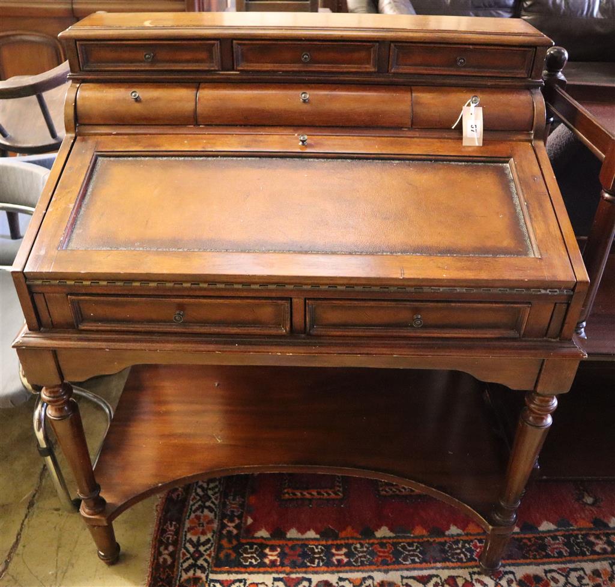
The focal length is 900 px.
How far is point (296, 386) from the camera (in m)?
2.091
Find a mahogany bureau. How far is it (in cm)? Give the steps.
Pixel: (298, 240)
Edges: (18, 258), (569, 224)
Size in the image = sqrt((569 - 18)^2 + (258 - 224)^2) = 552 px
Real size ≈ 97.0 cm
Distance = focal length * real size / size in the image = 900 * 97.0 / 552 = 158.2 cm
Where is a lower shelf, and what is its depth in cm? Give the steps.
Pixel: (301, 430)
Edges: (110, 427), (495, 433)
Size in the image = sqrt((495 - 110)^2 + (433 - 427)^2) = 385 px
Real size ≈ 84.3 cm
Distance = focal length * real size / size in the image = 900 * 84.3 / 385 = 197.1 cm
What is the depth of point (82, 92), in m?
1.665
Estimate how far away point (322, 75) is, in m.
1.671
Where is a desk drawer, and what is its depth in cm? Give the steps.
Pixel: (415, 317)
Edges: (306, 316), (526, 320)
Size in the image = sqrt((526 - 306)^2 + (320 - 316)^2) = 220 px
Real size ≈ 36.8 cm
Distance = focal length * real size / size in the image = 900 * 36.8 / 220 = 150.5 cm
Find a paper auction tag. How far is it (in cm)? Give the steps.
Pixel: (472, 125)
Edges: (471, 104), (472, 146)
Size in the image = sqrt((472 - 471)^2 + (146 - 104)^2) = 42 px
Real size ≈ 7.7 cm
Distance = focal length * real size / size in the image = 900 * 7.7 / 42 = 165.0 cm
